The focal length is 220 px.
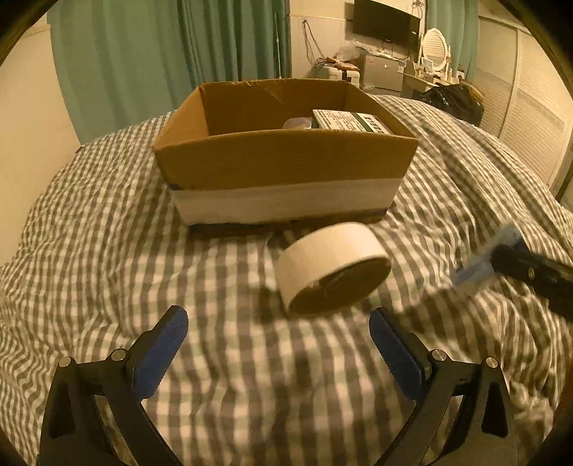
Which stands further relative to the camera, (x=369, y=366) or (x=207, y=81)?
(x=207, y=81)

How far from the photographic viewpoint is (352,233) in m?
0.139

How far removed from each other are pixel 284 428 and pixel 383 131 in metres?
0.260

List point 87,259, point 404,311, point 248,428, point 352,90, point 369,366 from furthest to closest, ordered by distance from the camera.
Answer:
point 352,90 → point 87,259 → point 404,311 → point 369,366 → point 248,428

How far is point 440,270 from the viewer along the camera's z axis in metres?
0.189

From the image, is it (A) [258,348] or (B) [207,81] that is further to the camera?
(B) [207,81]

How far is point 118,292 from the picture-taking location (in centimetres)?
17.3

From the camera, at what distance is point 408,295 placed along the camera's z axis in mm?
168

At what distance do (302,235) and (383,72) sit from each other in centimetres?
194.5

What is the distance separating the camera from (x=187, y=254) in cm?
19.7

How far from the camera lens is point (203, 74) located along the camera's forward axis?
1.553 m

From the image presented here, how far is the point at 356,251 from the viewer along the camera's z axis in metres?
0.130

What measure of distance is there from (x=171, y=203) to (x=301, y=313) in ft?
0.638

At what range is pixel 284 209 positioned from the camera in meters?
0.193

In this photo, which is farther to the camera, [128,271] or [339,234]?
[128,271]

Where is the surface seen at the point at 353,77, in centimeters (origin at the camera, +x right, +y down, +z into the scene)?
(53.5, -122.6, 136.6)

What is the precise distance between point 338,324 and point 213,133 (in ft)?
0.987

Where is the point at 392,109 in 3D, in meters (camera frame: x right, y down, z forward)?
(0.248, -0.289, 0.416)

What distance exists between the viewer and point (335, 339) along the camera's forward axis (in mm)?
150

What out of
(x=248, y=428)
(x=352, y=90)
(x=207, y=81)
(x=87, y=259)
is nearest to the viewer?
(x=248, y=428)

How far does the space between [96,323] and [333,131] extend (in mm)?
298

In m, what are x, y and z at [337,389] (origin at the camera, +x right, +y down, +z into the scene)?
(0.036, 0.105, 0.120)

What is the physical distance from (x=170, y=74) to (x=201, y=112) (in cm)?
144.1
